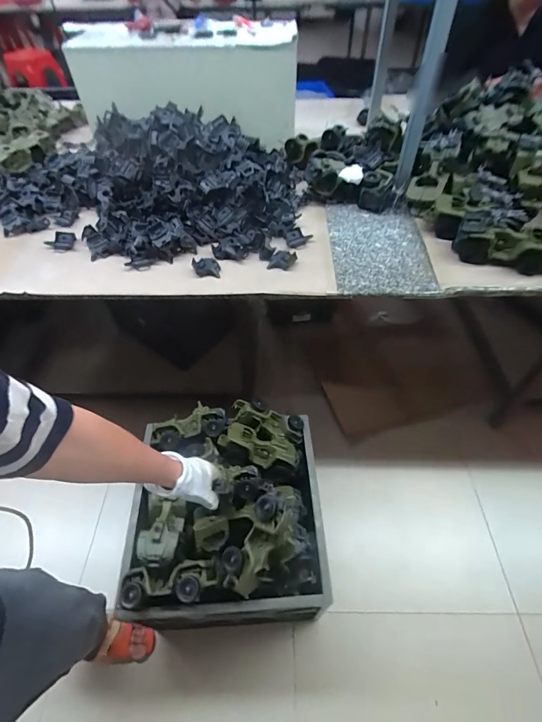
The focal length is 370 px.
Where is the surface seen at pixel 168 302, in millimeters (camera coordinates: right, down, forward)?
(-393, -223, 1401)

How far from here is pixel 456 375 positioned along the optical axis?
1340mm

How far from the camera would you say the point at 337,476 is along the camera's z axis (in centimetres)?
122.6

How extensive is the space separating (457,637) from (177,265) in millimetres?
1140

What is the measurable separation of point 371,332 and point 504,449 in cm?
65.3

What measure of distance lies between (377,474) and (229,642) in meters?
0.639

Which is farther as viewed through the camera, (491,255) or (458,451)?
(458,451)

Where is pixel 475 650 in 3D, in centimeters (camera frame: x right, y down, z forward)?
(51.1, 72.4, 91.7)

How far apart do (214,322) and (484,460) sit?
3.542 ft

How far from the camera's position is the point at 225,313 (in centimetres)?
139.8

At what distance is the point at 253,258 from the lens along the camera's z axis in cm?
80.4

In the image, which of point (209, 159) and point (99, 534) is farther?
point (99, 534)

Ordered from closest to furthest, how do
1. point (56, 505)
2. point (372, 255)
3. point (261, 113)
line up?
1. point (372, 255)
2. point (261, 113)
3. point (56, 505)

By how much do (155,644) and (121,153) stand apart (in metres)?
1.215

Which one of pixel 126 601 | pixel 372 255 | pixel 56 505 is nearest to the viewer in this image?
pixel 126 601

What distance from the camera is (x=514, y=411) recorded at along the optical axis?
4.162ft

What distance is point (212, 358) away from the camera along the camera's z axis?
1493mm

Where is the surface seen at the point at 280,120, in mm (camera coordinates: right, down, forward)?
(27, -651, 995)

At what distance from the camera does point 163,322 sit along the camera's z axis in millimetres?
1440

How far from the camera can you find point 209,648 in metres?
0.946

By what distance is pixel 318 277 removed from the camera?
2.523 feet

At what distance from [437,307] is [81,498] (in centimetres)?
155.8
